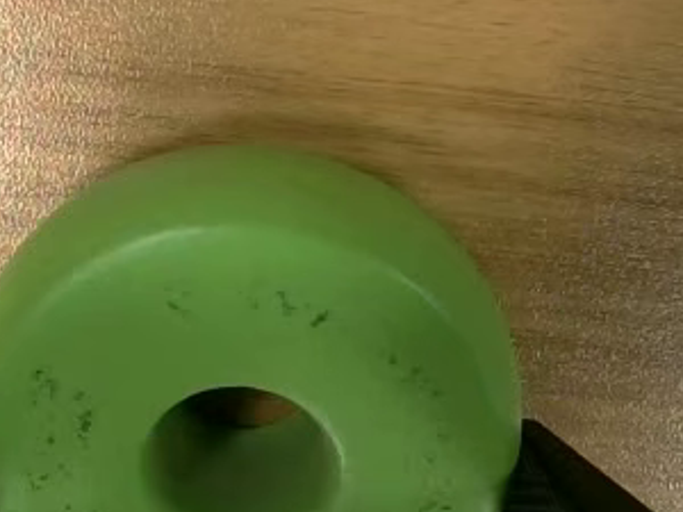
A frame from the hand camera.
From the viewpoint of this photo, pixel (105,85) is 8.5 centimeters away.
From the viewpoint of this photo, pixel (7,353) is 7.7 centimeters away.
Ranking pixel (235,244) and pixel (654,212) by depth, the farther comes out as pixel (654,212).
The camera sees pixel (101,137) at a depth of 8.7 centimeters.
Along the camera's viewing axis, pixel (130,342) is 7.5 centimeters out.
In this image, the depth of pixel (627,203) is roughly 9.4 centimeters.
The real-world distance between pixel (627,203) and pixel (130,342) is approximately 5.2 centimeters.
